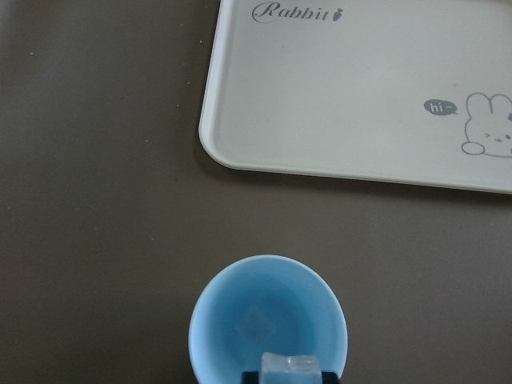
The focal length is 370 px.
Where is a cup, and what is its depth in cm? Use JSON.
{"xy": [267, 303], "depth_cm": 25.1}
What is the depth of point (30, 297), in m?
0.262
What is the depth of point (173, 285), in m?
0.266
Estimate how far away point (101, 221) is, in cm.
28.3
